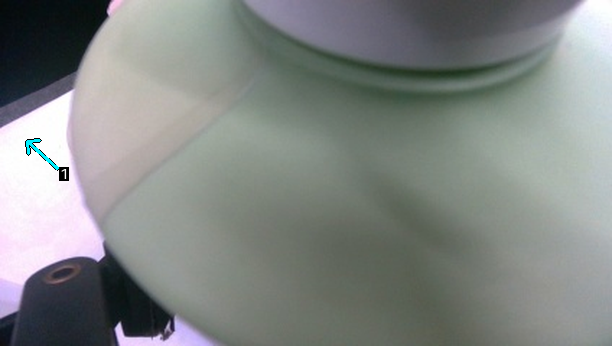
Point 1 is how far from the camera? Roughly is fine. around 13 in
